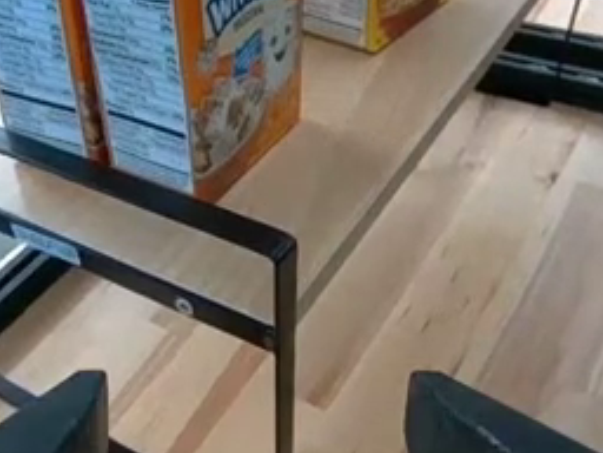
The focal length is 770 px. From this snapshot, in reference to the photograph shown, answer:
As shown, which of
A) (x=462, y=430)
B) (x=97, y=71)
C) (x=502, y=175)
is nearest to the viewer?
(x=462, y=430)

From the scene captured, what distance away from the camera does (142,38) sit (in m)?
0.236

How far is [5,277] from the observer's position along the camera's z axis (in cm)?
43.1

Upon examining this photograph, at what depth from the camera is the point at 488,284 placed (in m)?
0.456

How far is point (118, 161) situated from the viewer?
0.908 ft

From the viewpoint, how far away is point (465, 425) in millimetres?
89

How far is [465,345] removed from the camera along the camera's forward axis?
421 millimetres

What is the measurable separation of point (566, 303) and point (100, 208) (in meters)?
0.283

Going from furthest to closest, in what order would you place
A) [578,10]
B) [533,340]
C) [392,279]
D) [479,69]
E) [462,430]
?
[578,10], [392,279], [533,340], [479,69], [462,430]

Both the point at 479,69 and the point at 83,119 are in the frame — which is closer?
the point at 83,119

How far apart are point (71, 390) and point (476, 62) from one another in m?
0.296

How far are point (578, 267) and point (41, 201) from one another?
321 millimetres

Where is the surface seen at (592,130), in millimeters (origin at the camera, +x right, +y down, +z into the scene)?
(202, -66, 575)

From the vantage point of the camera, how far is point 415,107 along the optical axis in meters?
0.326

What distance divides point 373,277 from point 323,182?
18.2 cm

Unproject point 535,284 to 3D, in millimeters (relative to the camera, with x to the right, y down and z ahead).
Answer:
(132, 34, 456)

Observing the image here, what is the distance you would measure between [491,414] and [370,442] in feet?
0.960

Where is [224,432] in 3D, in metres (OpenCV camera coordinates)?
(-0.038, 0.103, 0.374)

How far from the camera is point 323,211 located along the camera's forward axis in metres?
0.275

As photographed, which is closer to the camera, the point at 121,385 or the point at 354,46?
the point at 354,46

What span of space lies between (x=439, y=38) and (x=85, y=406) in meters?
0.314

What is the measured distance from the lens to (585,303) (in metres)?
0.445

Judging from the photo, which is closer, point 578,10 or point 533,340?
point 533,340
